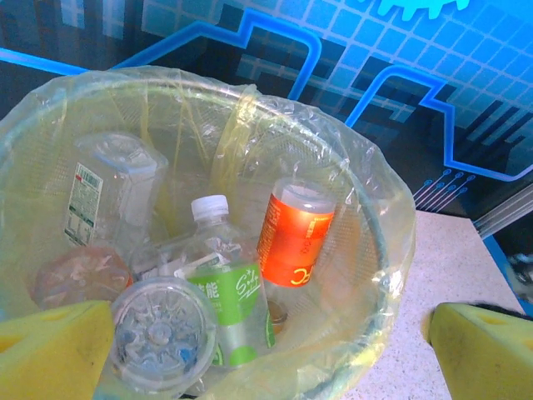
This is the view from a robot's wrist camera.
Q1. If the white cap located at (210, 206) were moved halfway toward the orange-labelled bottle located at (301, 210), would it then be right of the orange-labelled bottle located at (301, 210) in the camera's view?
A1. No.

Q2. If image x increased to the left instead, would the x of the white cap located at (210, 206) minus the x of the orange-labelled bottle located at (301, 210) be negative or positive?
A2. Positive.

